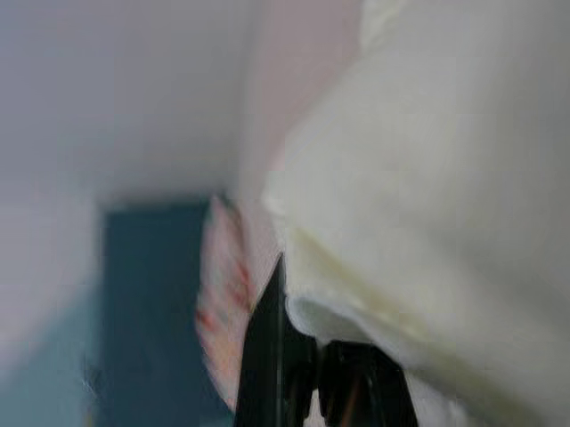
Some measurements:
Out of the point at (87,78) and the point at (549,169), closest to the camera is the point at (549,169).
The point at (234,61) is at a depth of 87 centimeters.
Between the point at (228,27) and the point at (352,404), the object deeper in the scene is the point at (228,27).
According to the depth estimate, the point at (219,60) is 86 centimeters from the camera.
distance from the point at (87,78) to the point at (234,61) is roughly 35 centimeters
